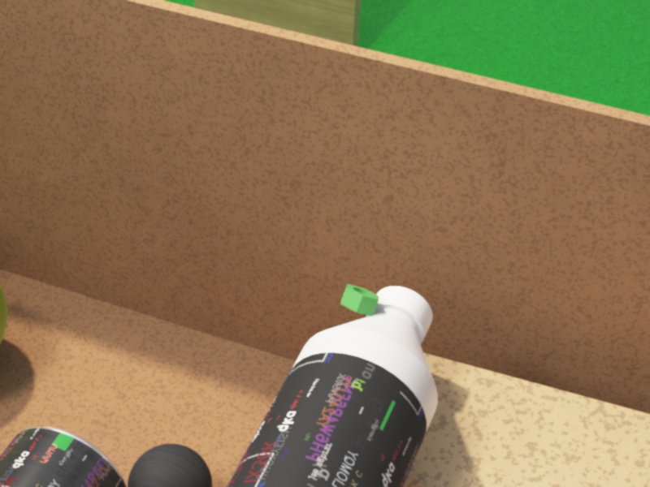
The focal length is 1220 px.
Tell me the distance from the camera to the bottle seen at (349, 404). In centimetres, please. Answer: 51.0 centimetres
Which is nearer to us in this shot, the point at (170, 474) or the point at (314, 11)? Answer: The point at (170, 474)
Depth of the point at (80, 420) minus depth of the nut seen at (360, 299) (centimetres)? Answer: 11.1 centimetres
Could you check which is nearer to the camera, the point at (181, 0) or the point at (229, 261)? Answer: The point at (229, 261)
